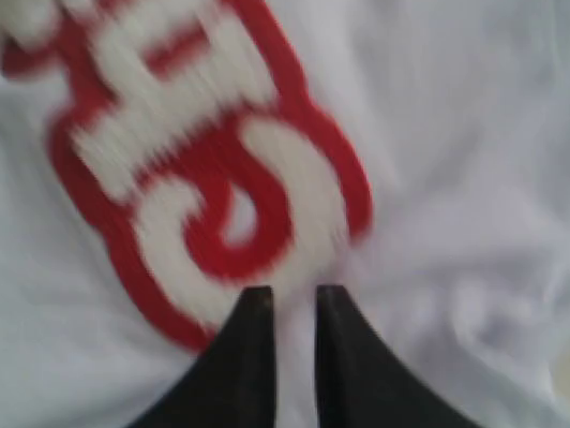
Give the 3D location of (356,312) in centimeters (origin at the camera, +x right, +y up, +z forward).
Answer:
(1.4, -1.9, 10.2)

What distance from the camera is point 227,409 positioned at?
0.237 feet

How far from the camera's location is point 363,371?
0.082 m

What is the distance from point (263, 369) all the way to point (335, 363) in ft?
0.042

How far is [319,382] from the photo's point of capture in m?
0.109

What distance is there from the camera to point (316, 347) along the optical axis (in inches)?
4.25

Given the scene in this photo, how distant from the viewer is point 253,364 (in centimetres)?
8.5

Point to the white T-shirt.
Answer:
(484, 112)

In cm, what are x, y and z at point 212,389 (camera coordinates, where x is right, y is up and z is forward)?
(-1.0, -2.5, 7.8)

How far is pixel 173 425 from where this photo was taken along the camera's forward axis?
68 mm

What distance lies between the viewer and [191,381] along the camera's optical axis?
8.0 centimetres

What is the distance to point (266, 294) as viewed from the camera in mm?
112
